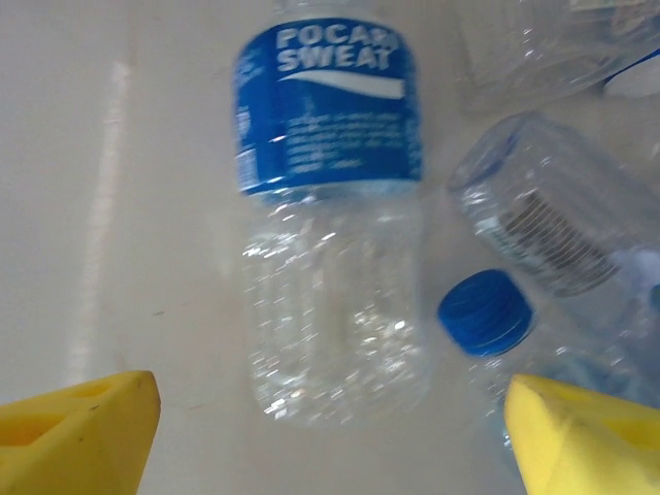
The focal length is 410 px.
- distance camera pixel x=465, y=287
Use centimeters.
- 15.8 cm
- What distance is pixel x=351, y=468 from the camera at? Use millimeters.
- 180 mm
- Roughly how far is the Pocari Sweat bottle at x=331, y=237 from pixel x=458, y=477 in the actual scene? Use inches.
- 5.0 in
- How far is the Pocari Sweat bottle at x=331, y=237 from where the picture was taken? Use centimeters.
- 17.2 cm
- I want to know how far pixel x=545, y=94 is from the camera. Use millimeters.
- 180 mm
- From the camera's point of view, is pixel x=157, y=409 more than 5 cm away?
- yes
